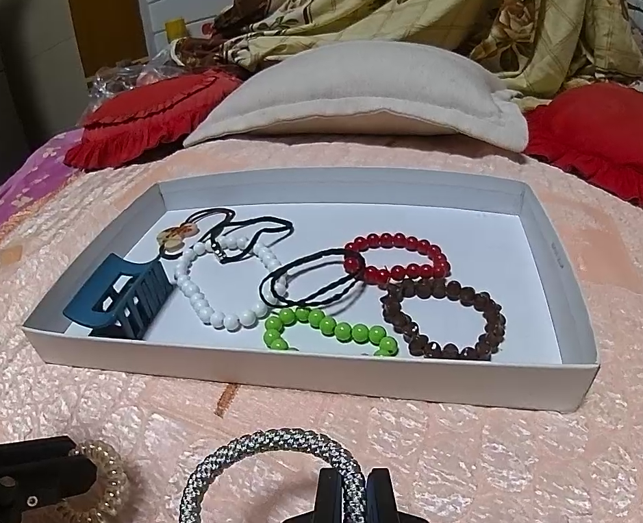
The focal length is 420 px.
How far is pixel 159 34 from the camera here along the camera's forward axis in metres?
1.223

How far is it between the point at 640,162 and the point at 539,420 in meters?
0.382

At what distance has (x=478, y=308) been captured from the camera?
0.774ft

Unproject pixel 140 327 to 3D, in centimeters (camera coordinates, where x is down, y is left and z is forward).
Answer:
(3.6, 11.5, 24.9)

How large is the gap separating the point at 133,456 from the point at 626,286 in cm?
33.3

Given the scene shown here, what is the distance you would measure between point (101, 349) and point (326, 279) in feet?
0.480

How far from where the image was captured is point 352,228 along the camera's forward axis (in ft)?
1.070

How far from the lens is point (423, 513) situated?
0.141 m

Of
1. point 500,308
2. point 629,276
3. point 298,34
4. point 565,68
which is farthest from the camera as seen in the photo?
point 298,34

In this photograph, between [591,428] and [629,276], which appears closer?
[591,428]

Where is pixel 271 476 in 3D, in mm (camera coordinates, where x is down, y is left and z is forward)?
(91, 23, 163)

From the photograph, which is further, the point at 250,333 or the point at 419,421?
the point at 250,333

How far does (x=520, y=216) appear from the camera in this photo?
1.074ft

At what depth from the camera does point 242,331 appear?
0.242 m

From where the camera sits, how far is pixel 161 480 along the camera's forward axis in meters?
0.166

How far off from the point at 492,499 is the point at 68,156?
2.868 ft

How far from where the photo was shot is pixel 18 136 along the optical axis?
1277mm

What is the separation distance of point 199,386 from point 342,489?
0.130m

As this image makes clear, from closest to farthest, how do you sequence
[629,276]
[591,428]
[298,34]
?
1. [591,428]
2. [629,276]
3. [298,34]

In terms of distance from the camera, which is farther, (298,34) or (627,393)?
(298,34)

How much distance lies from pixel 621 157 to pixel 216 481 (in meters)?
0.503

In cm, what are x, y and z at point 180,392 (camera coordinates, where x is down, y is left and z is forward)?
(6.7, 7.6, 20.9)

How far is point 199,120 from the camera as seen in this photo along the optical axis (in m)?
0.582
